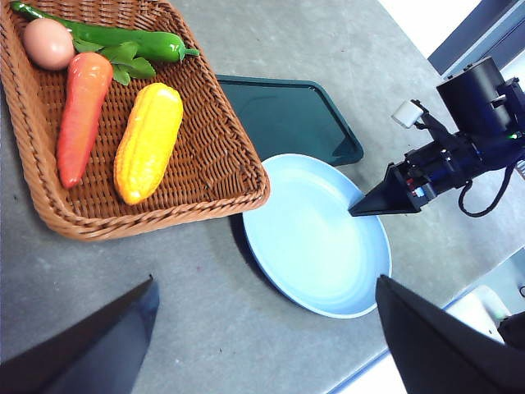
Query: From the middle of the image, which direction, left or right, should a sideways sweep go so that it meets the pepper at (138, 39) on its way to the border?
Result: left
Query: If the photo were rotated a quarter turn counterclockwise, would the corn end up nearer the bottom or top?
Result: bottom
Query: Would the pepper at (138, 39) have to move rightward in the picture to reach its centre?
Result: yes
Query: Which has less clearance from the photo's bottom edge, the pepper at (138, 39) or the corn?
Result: the corn
